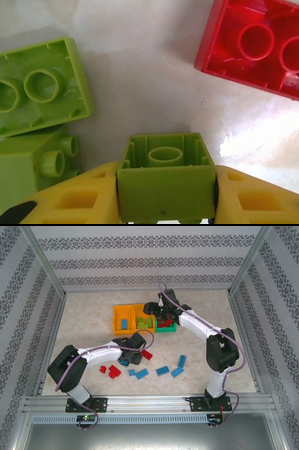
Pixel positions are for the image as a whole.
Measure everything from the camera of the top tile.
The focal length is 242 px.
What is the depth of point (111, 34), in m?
0.102
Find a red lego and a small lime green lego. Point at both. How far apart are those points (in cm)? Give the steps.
Red lego: at (283, 58), depth ≈ 9.2 cm
Small lime green lego: at (165, 182), depth ≈ 7.6 cm
Difference across the image ≈ 6.1 cm
Depth difference = 9.2 - 7.6 = 1.6 cm
Distance = √(difference across the image² + depth difference²) = √(6.1² + 1.6²) = 6.3 cm
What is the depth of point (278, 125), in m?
0.113
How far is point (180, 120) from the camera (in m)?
0.110
